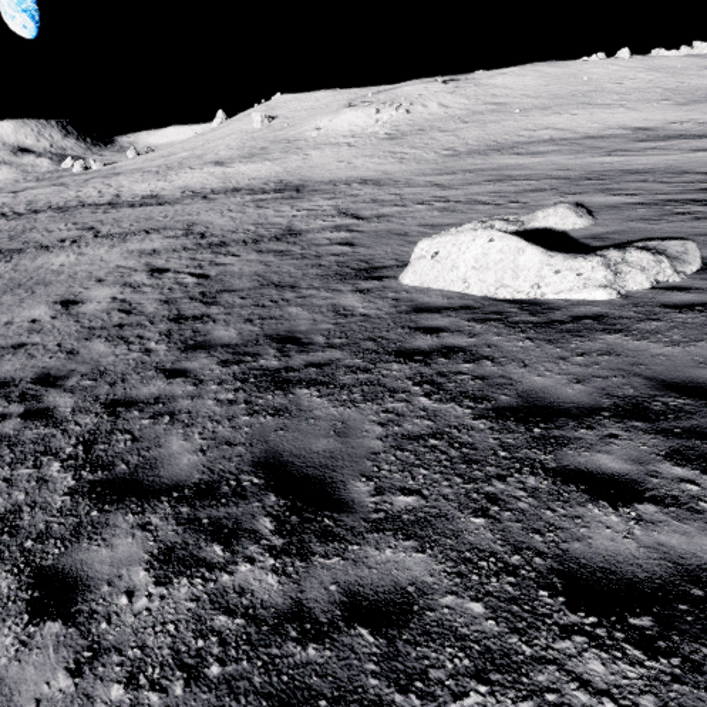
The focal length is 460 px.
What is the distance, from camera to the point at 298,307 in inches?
381

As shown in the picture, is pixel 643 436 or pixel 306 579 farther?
pixel 643 436

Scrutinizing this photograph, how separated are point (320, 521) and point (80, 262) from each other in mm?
17860

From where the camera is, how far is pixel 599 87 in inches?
2073

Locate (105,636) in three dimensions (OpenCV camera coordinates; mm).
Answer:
(-1564, 1782, 2810)

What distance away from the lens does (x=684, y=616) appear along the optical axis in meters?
2.56

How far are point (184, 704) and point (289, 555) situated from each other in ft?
3.50

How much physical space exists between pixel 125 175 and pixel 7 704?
65243mm

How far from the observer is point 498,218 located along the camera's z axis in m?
15.1

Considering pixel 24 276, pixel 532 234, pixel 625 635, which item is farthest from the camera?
pixel 24 276

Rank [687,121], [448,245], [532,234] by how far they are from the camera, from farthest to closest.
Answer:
[687,121] > [532,234] > [448,245]

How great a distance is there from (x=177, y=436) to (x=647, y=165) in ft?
89.8

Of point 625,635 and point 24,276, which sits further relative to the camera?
point 24,276

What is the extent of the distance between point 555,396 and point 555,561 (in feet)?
7.54

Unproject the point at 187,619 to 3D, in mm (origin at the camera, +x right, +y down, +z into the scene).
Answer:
(-1066, 1693, 2867)

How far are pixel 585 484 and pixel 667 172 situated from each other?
23.5 metres

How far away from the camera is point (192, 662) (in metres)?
2.60

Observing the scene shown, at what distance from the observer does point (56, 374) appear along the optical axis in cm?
764

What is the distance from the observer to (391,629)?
8.74ft

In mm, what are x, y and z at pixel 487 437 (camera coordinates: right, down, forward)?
(1251, 789, 4380)

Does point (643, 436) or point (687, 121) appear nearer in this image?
point (643, 436)

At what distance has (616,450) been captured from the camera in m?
3.97

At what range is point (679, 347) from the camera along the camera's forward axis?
18.6 ft
